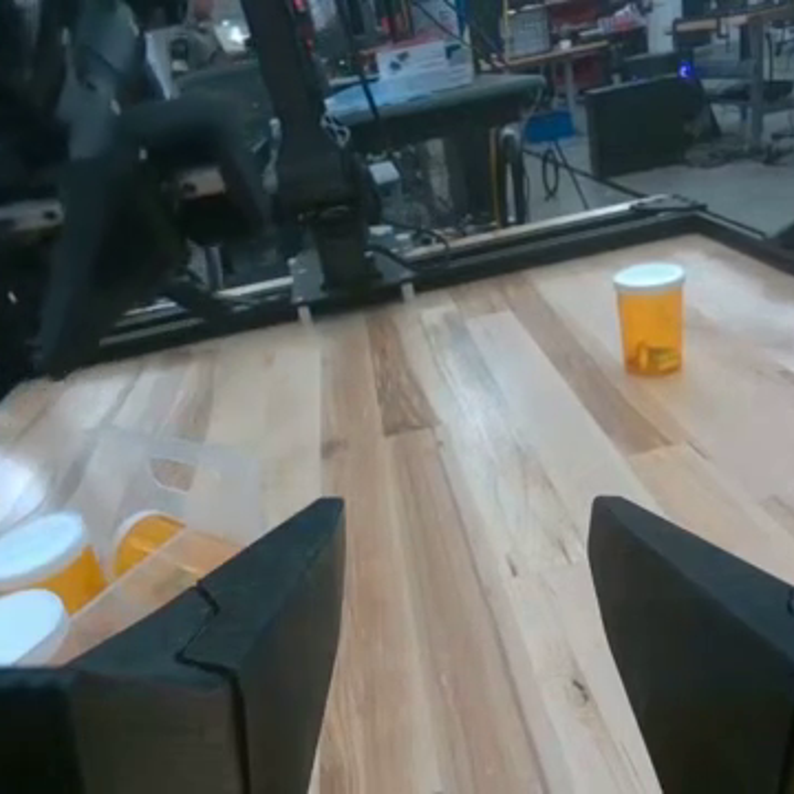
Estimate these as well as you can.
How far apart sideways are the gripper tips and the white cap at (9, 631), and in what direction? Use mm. left 150
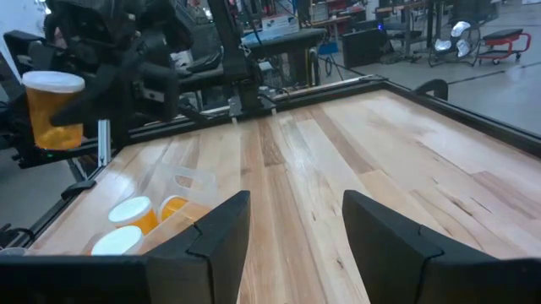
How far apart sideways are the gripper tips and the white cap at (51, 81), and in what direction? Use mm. left 203
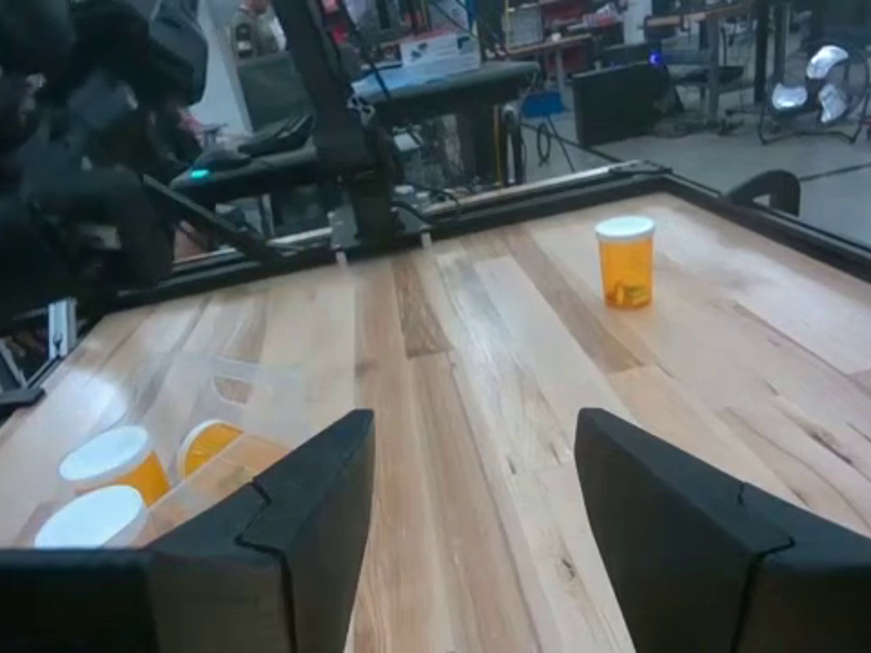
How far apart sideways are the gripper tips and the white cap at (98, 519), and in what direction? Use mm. left 151
